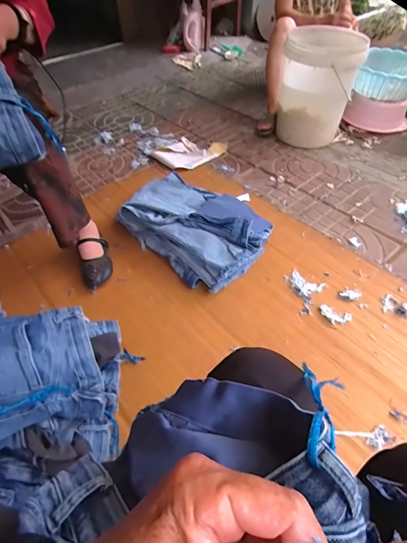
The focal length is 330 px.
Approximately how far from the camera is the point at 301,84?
4.397 ft

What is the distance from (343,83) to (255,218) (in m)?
0.774

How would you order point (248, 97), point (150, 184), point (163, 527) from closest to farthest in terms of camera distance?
1. point (163, 527)
2. point (150, 184)
3. point (248, 97)

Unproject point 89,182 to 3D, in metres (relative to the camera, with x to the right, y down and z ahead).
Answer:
(-0.528, -0.413, 1.519)

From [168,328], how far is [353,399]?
1.510 ft

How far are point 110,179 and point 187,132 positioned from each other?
1.835ft

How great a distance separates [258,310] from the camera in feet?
2.850

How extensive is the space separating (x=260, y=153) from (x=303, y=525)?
5.102 ft

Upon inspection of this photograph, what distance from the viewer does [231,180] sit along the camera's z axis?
135.3cm

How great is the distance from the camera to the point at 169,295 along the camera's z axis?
3.108 ft

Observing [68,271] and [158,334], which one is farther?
[68,271]

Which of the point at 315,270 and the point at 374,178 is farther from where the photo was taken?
the point at 374,178

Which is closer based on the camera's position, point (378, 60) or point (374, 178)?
point (374, 178)

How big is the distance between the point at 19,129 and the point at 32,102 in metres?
0.343

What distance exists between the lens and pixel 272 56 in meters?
1.671

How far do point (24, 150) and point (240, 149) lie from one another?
110.2 centimetres

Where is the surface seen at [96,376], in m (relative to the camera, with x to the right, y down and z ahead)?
(-0.215, 0.210, 0.657)

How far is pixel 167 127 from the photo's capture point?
6.049 feet

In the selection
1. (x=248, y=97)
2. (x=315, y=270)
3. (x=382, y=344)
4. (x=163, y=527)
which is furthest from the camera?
(x=248, y=97)

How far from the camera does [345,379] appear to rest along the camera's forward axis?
73.2cm

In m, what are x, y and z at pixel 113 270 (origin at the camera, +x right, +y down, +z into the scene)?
(-0.283, -0.004, 1.028)

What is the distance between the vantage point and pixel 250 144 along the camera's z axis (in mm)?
1606

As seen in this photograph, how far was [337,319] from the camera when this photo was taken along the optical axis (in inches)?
32.91
